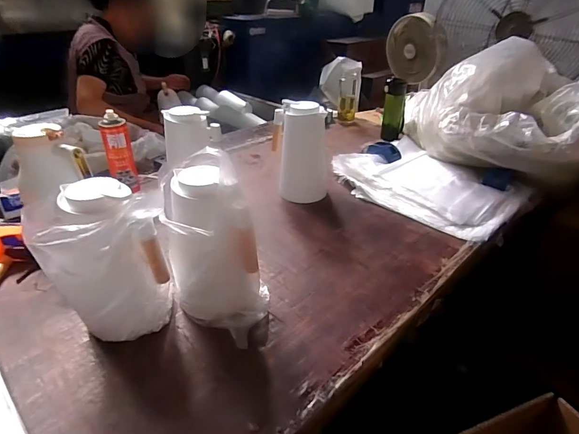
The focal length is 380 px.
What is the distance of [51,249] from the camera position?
50.9 centimetres

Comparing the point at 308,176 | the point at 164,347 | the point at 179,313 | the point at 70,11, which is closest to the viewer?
the point at 164,347

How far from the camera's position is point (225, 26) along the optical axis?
2.482 metres

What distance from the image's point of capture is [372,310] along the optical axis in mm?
665

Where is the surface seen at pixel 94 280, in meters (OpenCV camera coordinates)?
(-0.264, 0.086, 0.513)

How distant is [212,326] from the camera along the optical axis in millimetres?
622

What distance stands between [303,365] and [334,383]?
0.176 feet

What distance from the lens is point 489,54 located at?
3.953ft

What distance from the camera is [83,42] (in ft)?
4.422

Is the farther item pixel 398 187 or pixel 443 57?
pixel 443 57

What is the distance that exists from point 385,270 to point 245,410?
15.20 inches

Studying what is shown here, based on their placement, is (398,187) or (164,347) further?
(398,187)

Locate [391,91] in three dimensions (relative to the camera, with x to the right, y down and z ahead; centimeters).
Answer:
(35.5, -43.7, 130.9)

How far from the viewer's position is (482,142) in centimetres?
100.8

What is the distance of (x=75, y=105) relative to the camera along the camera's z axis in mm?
1339

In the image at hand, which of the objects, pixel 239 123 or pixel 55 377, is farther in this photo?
pixel 239 123

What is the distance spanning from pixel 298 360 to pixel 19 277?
54.7cm

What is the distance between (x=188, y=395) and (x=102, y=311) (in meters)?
0.173

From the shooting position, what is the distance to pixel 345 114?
4.863 feet

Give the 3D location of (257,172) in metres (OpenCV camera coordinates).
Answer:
(-0.096, -0.133, 1.134)

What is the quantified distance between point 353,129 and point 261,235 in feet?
2.509

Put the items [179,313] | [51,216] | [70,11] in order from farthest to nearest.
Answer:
[70,11] → [179,313] → [51,216]

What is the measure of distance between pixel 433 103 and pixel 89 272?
3.463 feet
